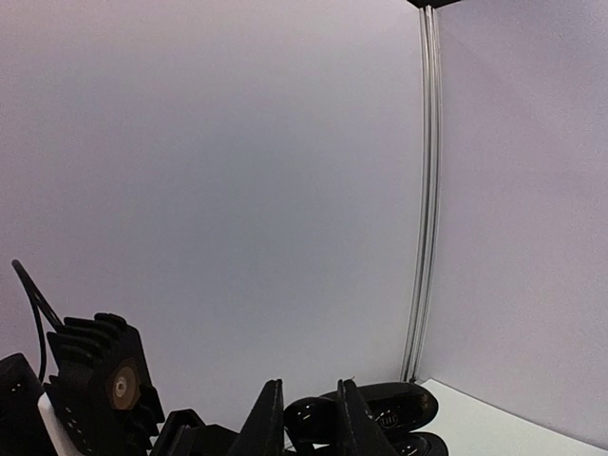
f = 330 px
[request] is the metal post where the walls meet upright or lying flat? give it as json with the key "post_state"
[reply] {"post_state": "upright"}
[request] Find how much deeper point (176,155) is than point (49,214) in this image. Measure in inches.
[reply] About 3.4 inches
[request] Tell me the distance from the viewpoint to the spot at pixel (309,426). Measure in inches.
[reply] About 3.4 inches
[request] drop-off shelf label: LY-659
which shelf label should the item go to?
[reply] it should go to the shelf labelled LY-659.
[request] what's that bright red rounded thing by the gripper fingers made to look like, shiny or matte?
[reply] it's black, not red, and shiny
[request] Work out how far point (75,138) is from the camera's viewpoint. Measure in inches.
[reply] About 12.4 inches
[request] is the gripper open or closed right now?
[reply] it's partly open, with a gap between the two fingers.
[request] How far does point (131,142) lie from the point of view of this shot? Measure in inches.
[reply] About 14.1 inches
